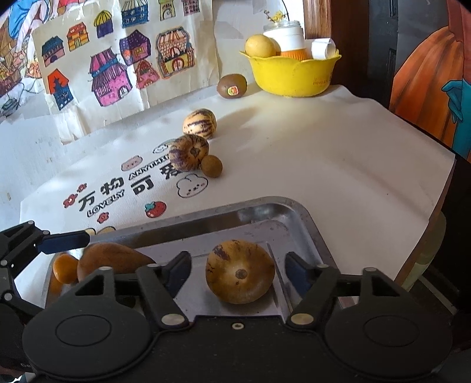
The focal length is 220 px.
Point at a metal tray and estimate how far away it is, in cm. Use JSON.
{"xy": [294, 206], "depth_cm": 21.0}
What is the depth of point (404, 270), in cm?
15.9
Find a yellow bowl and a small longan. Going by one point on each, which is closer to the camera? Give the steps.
Yellow bowl: pixel (291, 73), depth ≈ 34.9 cm
Small longan: pixel (211, 166), depth ≈ 26.2 cm
Compare the depths: 26.2 < 34.9
Closer to the camera: small longan
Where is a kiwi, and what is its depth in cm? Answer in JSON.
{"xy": [232, 85], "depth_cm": 41.5}
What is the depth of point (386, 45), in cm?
40.4
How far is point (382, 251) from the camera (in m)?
0.174
